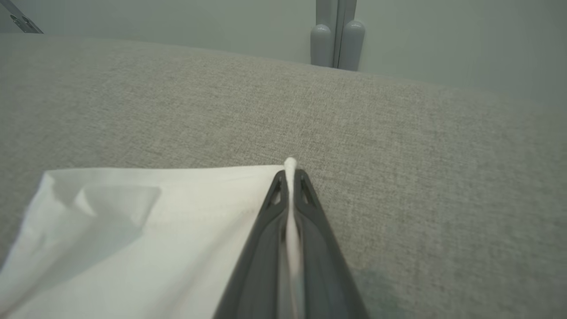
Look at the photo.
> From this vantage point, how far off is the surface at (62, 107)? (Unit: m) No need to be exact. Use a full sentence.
The distance between the lens and the surface at (62, 107) is 0.13 metres.
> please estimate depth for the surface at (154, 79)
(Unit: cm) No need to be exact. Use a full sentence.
From the viewpoint of this photo, the surface at (154, 79) is 14 centimetres away.
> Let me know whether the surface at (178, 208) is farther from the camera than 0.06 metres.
yep
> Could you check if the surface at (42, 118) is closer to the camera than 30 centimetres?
yep
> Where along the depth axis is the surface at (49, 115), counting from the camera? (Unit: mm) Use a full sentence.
Relative to the camera, the surface at (49, 115) sits at a depth of 128 millimetres.
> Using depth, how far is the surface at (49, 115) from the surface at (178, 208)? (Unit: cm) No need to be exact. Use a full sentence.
The estimated distance from the surface at (178, 208) to the surface at (49, 115) is 12 centimetres.
